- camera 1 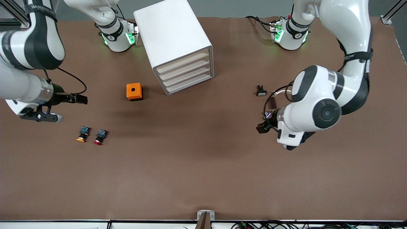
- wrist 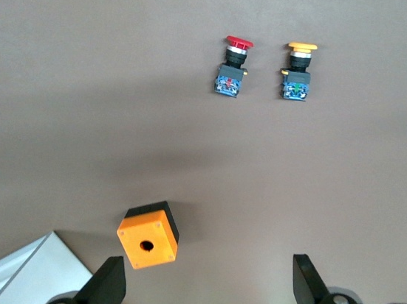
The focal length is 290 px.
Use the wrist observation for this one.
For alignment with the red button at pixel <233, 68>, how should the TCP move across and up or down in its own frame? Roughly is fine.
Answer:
right 2 centimetres; up 15 centimetres
